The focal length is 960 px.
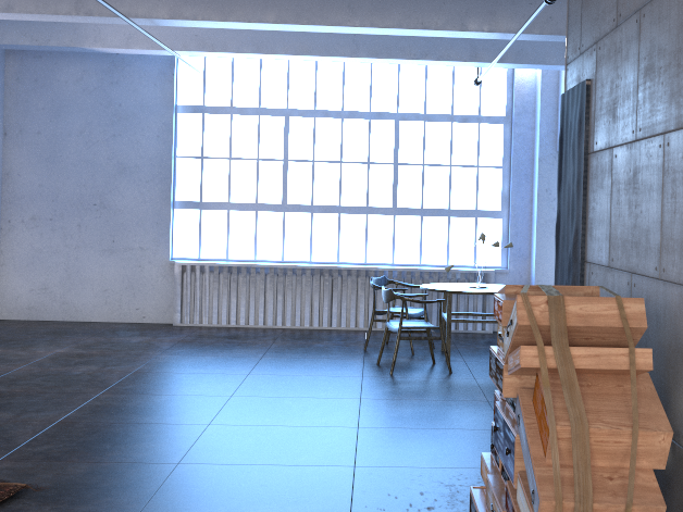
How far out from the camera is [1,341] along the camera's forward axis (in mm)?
11406

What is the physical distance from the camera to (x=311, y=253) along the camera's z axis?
529 inches

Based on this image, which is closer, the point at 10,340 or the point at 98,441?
the point at 98,441

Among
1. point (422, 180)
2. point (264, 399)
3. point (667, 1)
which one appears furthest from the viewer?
point (422, 180)

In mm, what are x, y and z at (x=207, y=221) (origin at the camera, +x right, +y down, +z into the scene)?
(-1839, -484, 13484)

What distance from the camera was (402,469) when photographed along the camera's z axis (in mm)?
6092

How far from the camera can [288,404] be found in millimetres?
8044

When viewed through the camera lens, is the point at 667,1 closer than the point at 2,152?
Yes

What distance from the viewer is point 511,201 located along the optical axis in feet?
43.3

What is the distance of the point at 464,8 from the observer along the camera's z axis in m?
9.59

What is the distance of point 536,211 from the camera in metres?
12.8

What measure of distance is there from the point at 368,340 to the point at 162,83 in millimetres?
4783

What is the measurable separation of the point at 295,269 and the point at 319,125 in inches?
79.2

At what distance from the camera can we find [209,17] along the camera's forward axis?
970cm

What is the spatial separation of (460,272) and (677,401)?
889 cm

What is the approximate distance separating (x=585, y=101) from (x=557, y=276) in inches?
54.2

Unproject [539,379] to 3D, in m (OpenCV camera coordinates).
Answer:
(0.79, 0.50, 3.81)

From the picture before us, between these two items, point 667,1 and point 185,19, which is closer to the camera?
point 667,1

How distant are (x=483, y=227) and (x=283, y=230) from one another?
2782mm

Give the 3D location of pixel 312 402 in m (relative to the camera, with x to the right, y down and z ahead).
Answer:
(-0.23, 1.22, 8.15)

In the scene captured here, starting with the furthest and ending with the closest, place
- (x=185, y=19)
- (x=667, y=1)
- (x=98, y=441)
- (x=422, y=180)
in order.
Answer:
1. (x=422, y=180)
2. (x=185, y=19)
3. (x=98, y=441)
4. (x=667, y=1)

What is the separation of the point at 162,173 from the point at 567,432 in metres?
10.5

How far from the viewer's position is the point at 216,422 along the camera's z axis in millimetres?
7370
